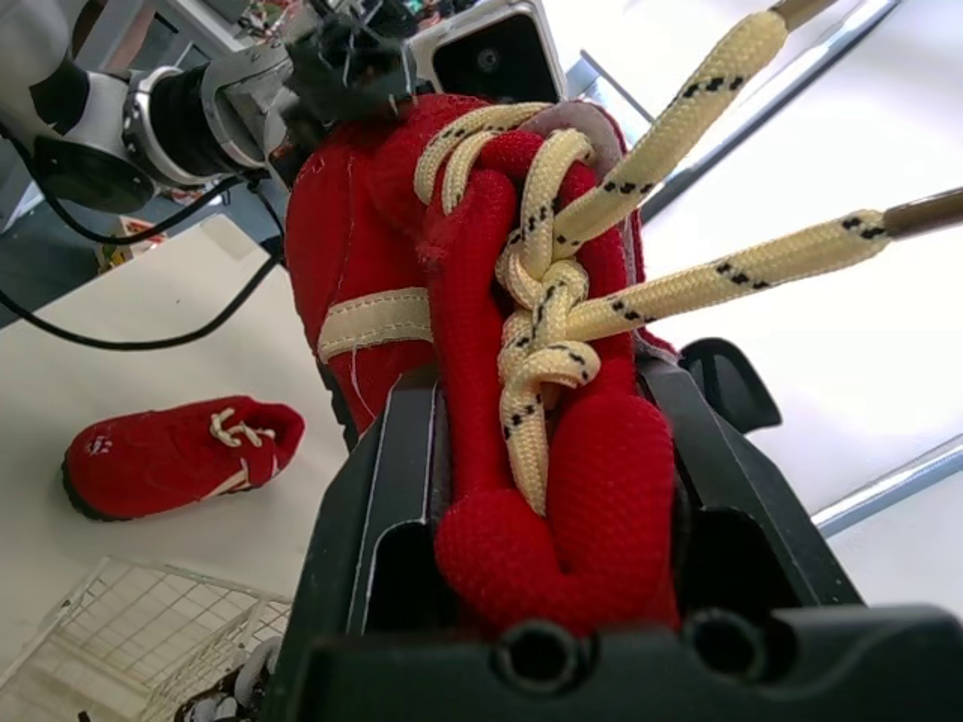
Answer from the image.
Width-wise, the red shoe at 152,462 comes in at 6.8 centimeters.
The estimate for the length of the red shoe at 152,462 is 16.4 centimeters.
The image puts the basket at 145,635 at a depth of 37.3 centimeters.
